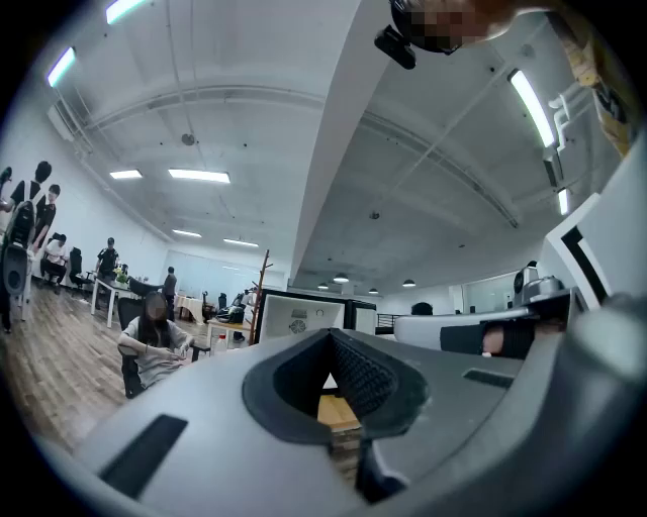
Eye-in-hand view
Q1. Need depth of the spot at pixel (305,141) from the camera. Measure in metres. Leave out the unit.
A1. 2.081

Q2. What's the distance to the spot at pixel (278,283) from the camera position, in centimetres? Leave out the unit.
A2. 531.0

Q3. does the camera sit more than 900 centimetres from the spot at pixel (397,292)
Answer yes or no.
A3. No

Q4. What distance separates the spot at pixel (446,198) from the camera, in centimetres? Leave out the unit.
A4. 252.4

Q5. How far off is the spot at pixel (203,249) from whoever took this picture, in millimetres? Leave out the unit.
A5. 4595

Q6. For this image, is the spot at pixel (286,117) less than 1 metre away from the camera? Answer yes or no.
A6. No

